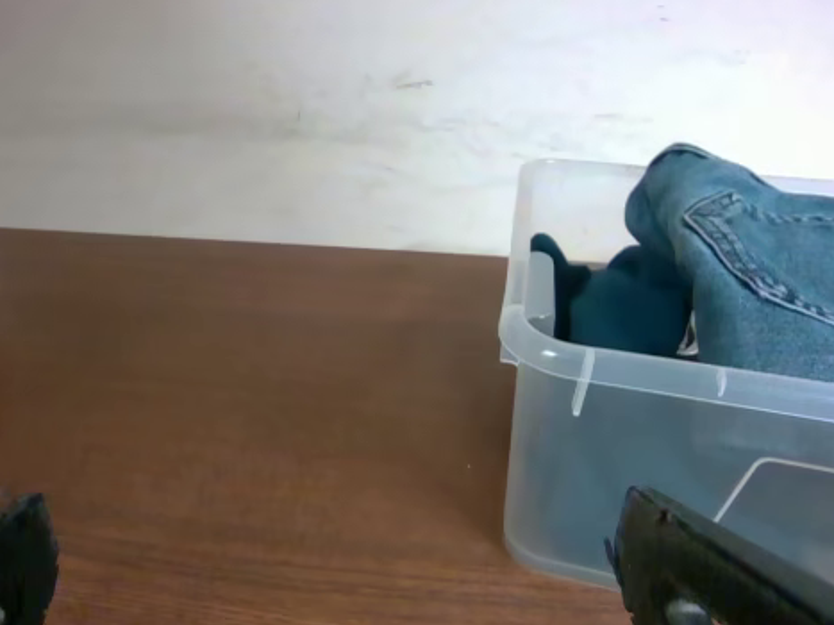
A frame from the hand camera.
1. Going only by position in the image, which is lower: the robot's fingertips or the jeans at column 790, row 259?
The robot's fingertips.
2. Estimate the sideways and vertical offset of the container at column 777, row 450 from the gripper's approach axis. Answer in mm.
Right 154 mm, then down 59 mm.
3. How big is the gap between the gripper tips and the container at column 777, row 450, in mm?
188 mm.
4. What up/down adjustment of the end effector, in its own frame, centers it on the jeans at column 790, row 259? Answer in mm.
Down 24 mm.
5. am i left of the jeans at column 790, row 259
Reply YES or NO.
YES.
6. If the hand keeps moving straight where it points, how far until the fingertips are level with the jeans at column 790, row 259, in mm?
186 mm.
